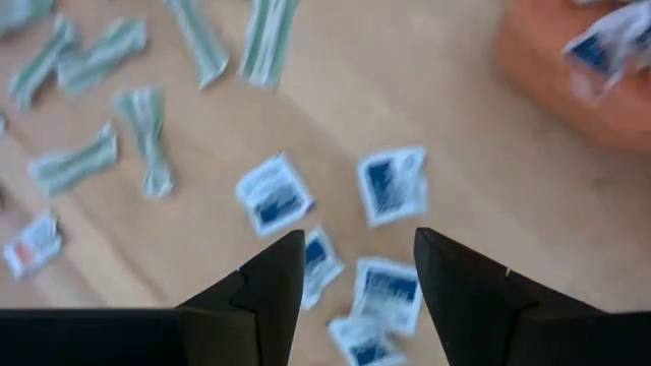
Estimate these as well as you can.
[request] From the camera, how far is the spot at pixel 307,270? A rough figure will do. Write numbers in words.
[reply] Two hundred forty-one millimetres.
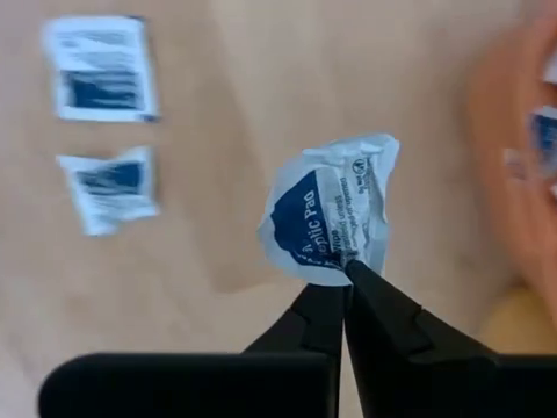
[request] From the camera, how far is the spot at pixel 116,34? A rough figure will do. Write numbers in words.
[reply] One hundred eighty-three millimetres.
